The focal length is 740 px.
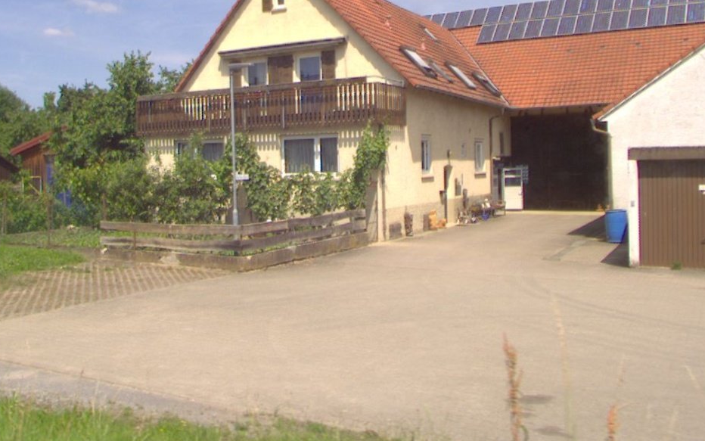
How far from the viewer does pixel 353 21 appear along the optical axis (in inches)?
945

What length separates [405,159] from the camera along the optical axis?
23.6 m

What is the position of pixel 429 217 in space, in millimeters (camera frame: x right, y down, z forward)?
(2535, -116, 25584)

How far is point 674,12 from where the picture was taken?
119 feet

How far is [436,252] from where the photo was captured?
20258 mm

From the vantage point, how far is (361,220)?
69.3ft

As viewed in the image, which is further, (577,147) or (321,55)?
(577,147)

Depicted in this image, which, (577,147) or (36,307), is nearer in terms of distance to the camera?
(36,307)

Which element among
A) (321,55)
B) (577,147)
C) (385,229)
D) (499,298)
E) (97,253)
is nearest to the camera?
(499,298)

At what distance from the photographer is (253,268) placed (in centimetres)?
1565

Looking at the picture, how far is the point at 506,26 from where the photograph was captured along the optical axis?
39.8m

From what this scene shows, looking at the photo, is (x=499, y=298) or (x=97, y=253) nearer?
(x=499, y=298)

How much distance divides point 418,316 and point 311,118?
12.4m

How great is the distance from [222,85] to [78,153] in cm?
765

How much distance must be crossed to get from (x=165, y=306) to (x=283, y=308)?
1813 millimetres

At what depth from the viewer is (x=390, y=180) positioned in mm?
22557

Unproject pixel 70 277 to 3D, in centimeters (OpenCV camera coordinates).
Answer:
(-550, 109, 1403)

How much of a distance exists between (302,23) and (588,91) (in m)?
14.5

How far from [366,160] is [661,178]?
7.41 meters

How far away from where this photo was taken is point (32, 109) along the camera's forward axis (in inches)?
2446

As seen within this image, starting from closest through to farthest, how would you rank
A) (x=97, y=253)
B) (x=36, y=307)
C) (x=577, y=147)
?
(x=36, y=307)
(x=97, y=253)
(x=577, y=147)

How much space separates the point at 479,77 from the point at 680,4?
10.9 metres

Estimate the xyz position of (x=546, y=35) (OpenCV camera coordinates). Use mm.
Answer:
(9611, -8953, 38154)
